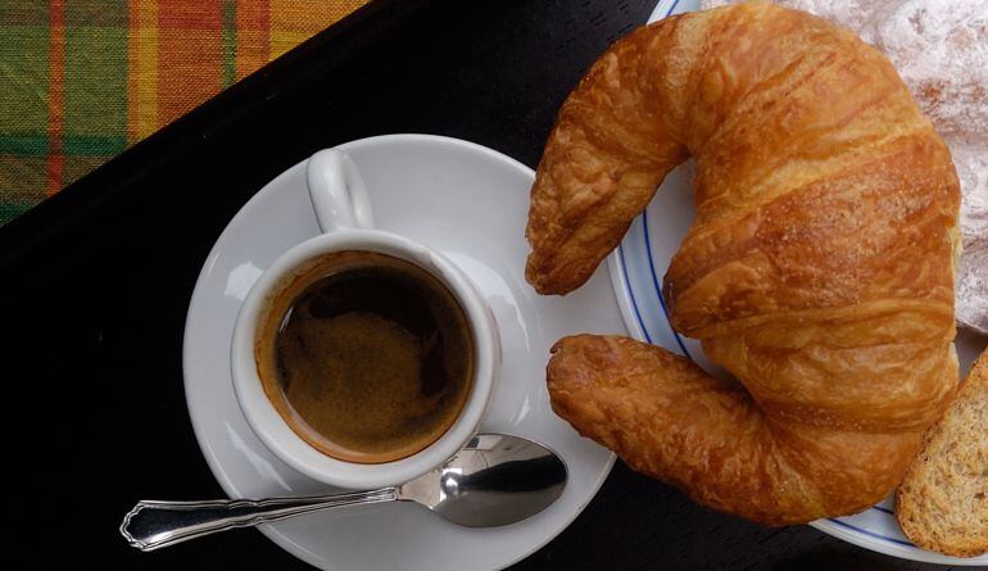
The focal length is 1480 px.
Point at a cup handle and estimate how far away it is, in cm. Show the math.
Pixel: (338, 191)
Endpoints: (320, 152), (353, 227)
Span in pixels = √((353 - 320)² + (227 - 152)²) = 82 px
Actual span ≈ 2.0 cm
Depth = focal length · actual span / span in pixels = 1480 · 2.0 / 82 = 36.1 cm
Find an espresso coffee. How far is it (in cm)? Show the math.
Pixel: (366, 357)
Endpoints: (268, 303), (461, 408)
Span in pixels = √((461 - 268)² + (408 - 303)²) = 220 px
Actual span ≈ 5.7 cm
Depth = focal length · actual span / span in pixels = 1480 · 5.7 / 220 = 38.3 cm
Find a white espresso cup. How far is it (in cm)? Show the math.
Pixel: (343, 236)
Endpoints: (332, 149), (376, 485)
Span in pixels = √((376 - 332)² + (485 - 149)²) = 339 px
Actual span ≈ 8.2 cm
Depth = focal length · actual span / span in pixels = 1480 · 8.2 / 339 = 35.8 cm
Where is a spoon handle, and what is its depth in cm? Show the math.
Pixel: (226, 516)
Endpoints: (121, 529), (395, 493)
Span in pixels = √((395 - 121)² + (529 - 493)²) = 276 px
Actual span ≈ 7.2 cm
Depth = focal length · actual span / span in pixels = 1480 · 7.2 / 276 = 38.6 cm
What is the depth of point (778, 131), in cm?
33.2
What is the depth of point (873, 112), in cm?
33.0
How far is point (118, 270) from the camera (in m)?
0.41
